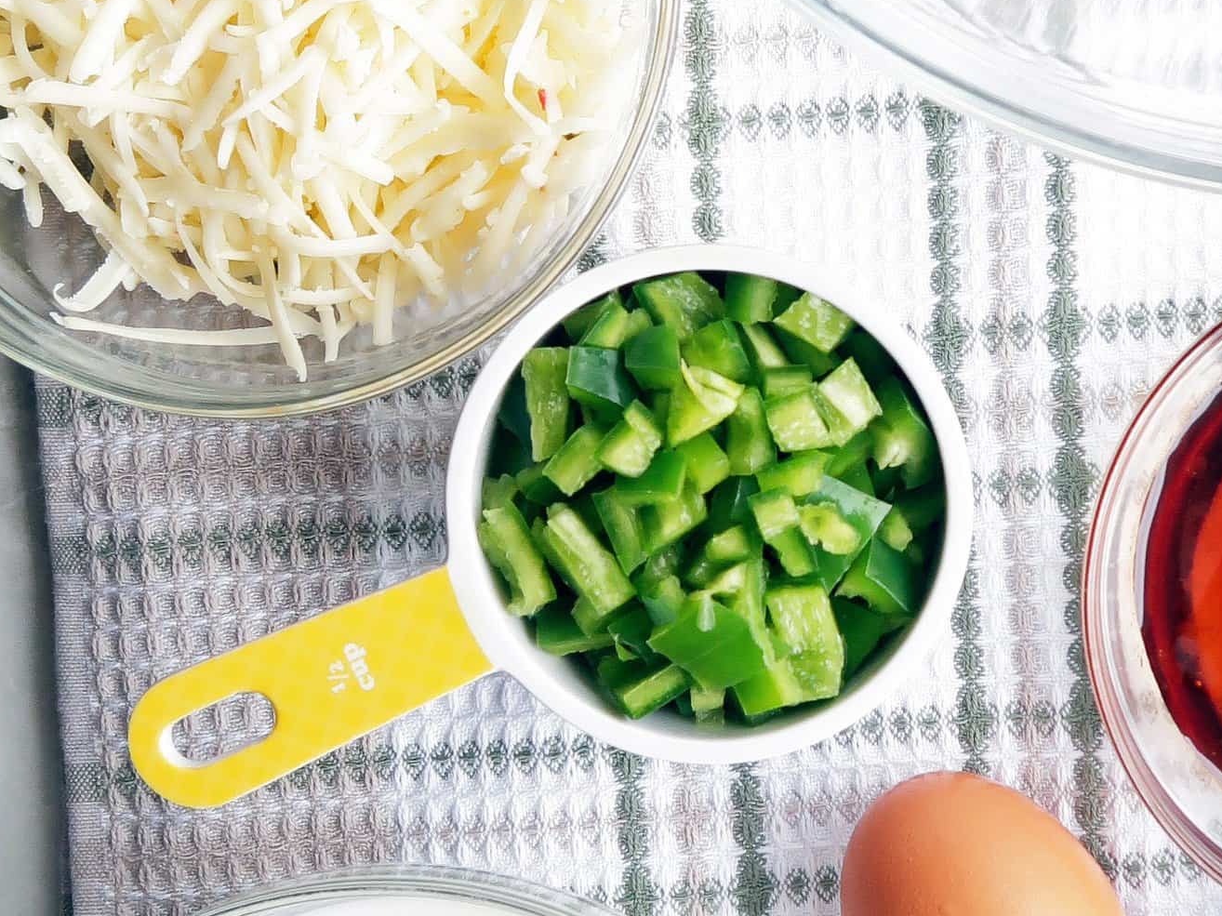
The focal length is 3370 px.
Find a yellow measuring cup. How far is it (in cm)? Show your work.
Pixel: (479, 622)
Endpoints: (130, 762), (953, 413)
Size in the image = √((953 − 130)² + (762 − 413)²) = 894 px
True size ≈ 13.2 cm
Depth = focal length × true size / size in the image = 3370 × 13.2 / 894 = 49.8 cm
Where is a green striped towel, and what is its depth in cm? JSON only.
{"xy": [824, 192], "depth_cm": 52.7}
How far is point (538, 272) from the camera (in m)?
0.495
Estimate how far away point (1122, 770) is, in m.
0.521
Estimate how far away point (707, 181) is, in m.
0.527
